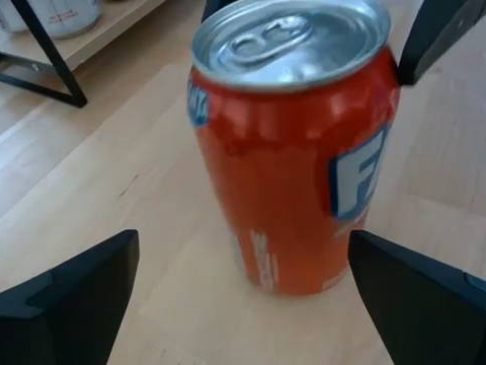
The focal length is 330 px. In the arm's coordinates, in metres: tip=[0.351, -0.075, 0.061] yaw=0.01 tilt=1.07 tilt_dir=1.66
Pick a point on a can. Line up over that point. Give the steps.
Can: at (295, 87)
Where the gripper would land: (253, 316)
Gap right in the image ≈ 0.018 m
Gap up in the image ≈ 0.015 m
Image right, in the arm's axes = (cos(yaw), sin(yaw)) = (cos(0.01), sin(0.01)) = (1.000, 0.010)
Image up, in the arm's axes = (-sin(yaw), cos(yaw)) = (-0.010, 1.000)
Move = gap right × image right + gap up × image up = 0.018 × (1.000, 0.010) + 0.015 × (-0.010, 1.000) = (0.018, 0.015) m
New position = tip + move = (0.351, -0.075) + (0.018, 0.015) = (0.369, -0.060) m
Distance to move = √(0.018² + 0.015²) = 0.023 m
Lined up before moving (within 0.02 m)? 0.023 ≥ 0.02, so no
